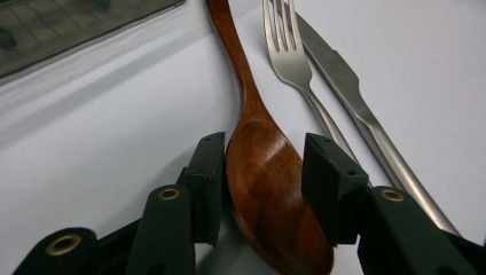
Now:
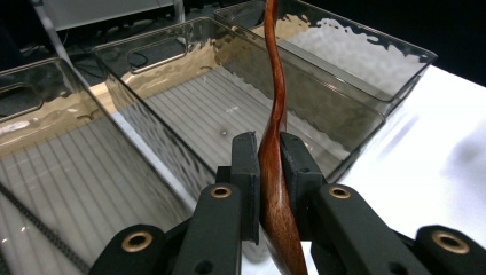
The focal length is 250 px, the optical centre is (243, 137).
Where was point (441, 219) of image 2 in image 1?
out of view
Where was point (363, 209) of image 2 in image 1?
on the gripper
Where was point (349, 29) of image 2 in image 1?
out of view
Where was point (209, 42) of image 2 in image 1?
out of view
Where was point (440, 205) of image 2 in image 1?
out of view
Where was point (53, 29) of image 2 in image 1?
out of view
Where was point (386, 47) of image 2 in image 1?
out of view
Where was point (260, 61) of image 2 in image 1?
out of view
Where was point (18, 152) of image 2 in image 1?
out of view
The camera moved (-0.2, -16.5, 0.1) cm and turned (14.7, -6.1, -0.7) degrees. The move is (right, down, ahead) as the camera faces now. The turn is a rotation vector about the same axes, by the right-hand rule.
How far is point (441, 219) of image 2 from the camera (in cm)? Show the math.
Match in image 1: out of view, so can't triangulate
Estimated depth ≈ 24.1 cm
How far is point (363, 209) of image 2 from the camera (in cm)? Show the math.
Match in image 1: it moves with the camera, so can't triangulate
Estimated depth ≈ 6.3 cm
